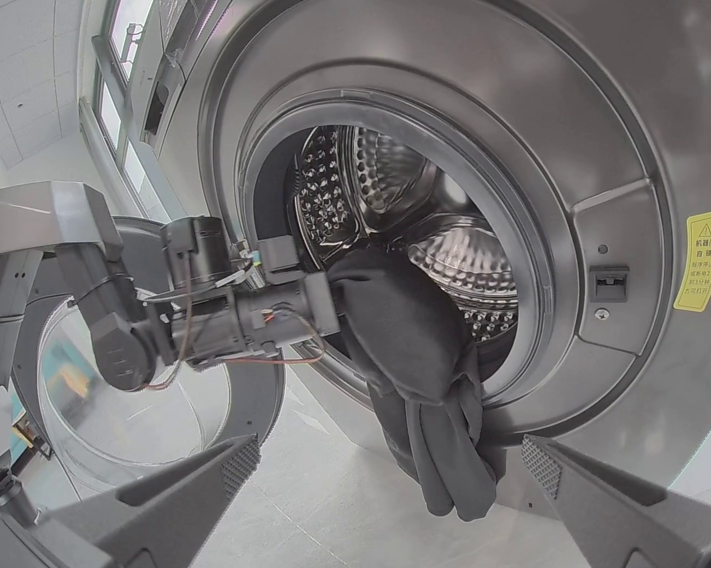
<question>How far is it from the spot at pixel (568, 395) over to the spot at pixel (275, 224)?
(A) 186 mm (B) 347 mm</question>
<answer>B</answer>
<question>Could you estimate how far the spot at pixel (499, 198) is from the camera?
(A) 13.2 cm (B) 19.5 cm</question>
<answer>A</answer>
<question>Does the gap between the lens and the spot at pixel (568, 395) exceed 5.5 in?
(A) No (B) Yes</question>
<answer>B</answer>
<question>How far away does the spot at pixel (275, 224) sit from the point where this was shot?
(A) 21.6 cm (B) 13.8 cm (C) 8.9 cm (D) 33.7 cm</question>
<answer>D</answer>
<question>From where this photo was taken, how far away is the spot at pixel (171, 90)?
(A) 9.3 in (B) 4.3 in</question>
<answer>A</answer>
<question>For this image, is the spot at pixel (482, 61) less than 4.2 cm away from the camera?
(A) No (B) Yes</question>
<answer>A</answer>
